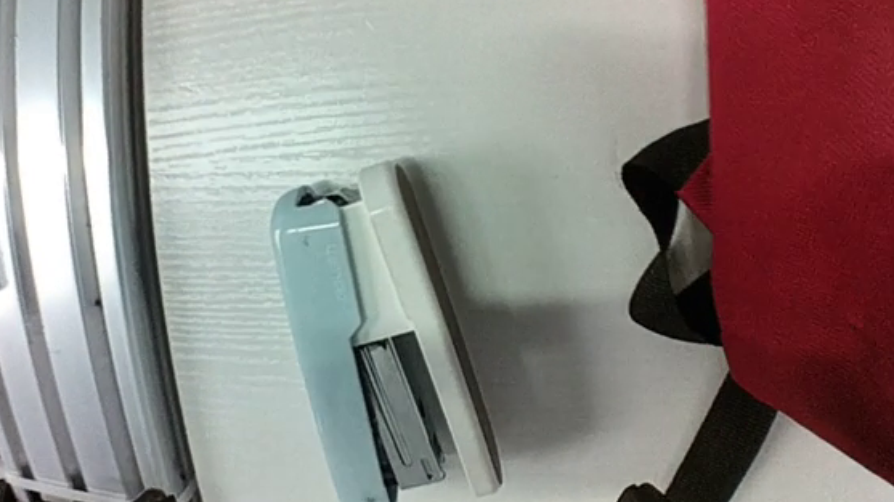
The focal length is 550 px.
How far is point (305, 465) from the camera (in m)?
0.19
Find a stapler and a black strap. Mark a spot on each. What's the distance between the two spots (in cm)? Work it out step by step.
Stapler: at (376, 334), depth ~ 14.4 cm
Black strap: at (737, 425), depth ~ 15.9 cm
Difference in the image plane ~ 12.7 cm
Depth difference = 15.9 - 14.4 = 1.5 cm
Straight-line distance = sqrt(difference in the image plane**2 + depth difference**2) = sqrt(12.7**2 + 1.5**2) = 12.8 cm
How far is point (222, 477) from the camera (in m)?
0.19
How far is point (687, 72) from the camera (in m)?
0.15
